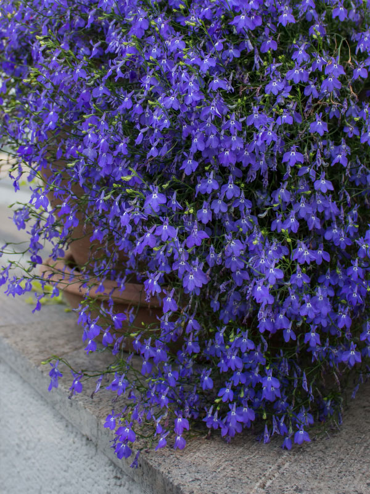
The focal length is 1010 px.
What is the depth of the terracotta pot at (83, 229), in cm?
93.0
